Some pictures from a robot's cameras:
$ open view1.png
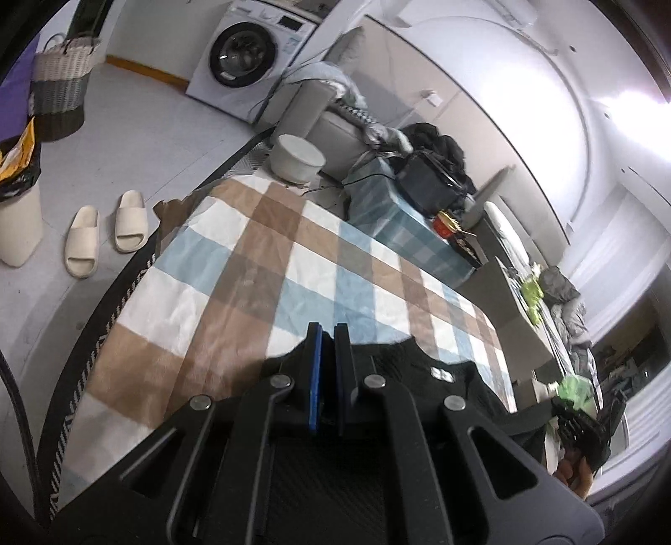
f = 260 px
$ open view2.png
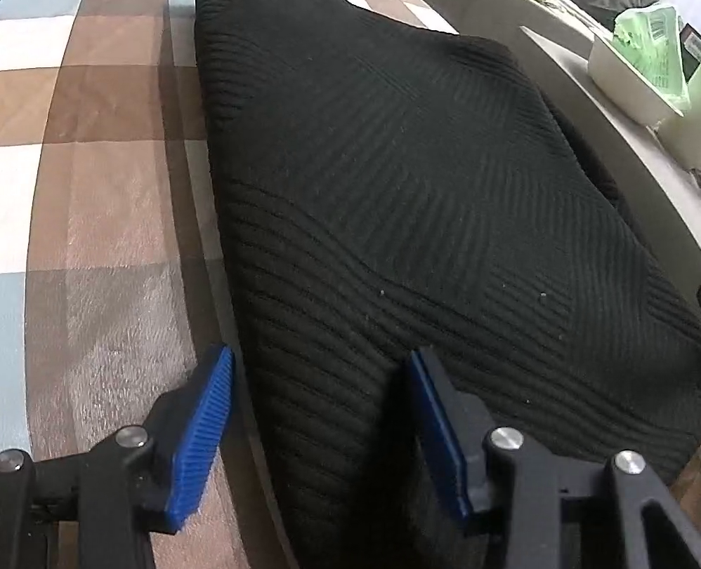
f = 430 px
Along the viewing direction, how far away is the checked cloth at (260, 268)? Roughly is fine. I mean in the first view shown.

0.3 metres

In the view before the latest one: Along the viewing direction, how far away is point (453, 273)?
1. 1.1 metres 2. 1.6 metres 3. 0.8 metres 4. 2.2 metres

1

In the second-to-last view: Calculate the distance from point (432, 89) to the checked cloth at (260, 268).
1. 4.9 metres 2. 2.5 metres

2

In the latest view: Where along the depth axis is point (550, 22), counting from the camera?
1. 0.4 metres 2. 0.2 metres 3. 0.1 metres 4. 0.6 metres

4

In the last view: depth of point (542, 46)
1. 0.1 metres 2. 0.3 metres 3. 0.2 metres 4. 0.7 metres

2

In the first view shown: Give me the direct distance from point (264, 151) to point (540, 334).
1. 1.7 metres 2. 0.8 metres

1

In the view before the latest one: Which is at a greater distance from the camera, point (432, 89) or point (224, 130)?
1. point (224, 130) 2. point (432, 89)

2

